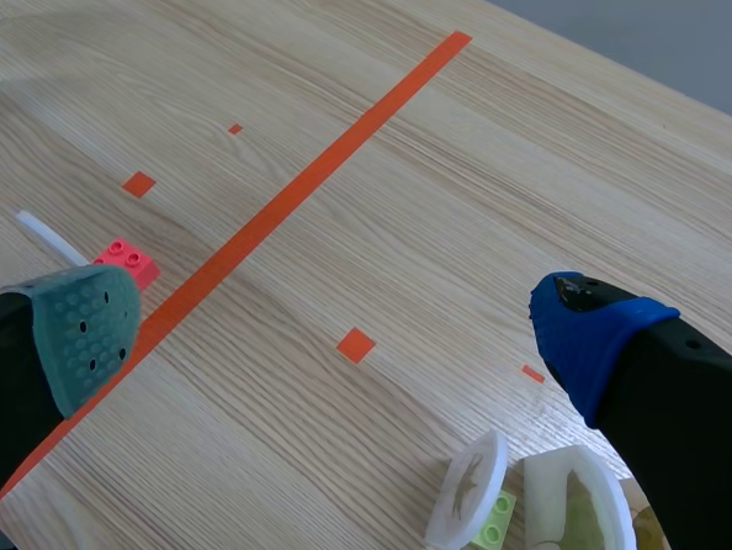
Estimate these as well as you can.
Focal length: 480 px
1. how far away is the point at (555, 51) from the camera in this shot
Maybe 47.5 centimeters.
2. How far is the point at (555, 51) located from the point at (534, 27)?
Somewhere around 3.9 centimeters.
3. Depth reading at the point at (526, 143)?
Depth: 41.7 centimeters.
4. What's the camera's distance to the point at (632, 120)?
Its depth is about 43.5 centimeters.
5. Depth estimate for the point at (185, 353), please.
That's 32.3 centimeters.
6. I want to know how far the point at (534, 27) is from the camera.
It's roughly 49.1 centimeters from the lens.
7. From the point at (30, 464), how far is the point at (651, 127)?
Approximately 54.4 centimeters.
